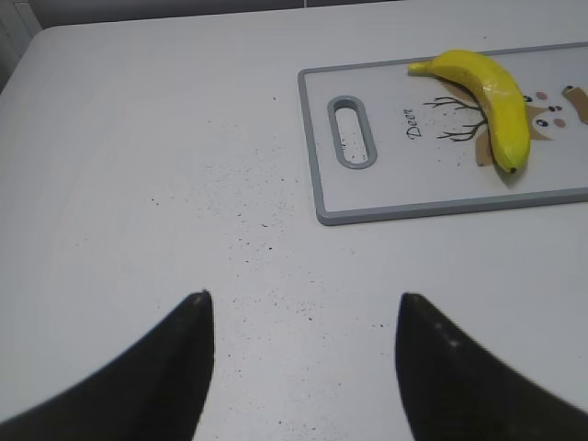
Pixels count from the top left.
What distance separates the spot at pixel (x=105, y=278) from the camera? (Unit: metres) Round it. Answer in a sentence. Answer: The spot at pixel (x=105, y=278) lies at roughly 0.38 metres from the camera.
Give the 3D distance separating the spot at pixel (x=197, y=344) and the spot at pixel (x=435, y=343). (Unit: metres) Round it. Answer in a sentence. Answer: The Euclidean distance from the spot at pixel (x=197, y=344) to the spot at pixel (x=435, y=343) measures 0.05 metres.
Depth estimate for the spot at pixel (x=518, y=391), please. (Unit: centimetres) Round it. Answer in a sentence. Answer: The spot at pixel (x=518, y=391) lies at roughly 7 centimetres from the camera.
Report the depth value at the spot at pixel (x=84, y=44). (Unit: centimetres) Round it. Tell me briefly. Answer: The spot at pixel (x=84, y=44) sits 60 centimetres from the camera.
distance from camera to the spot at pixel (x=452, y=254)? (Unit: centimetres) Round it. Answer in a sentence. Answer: The estimated depth of the spot at pixel (x=452, y=254) from the camera is 38 centimetres.
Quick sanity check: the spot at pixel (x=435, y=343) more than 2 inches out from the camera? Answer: Yes
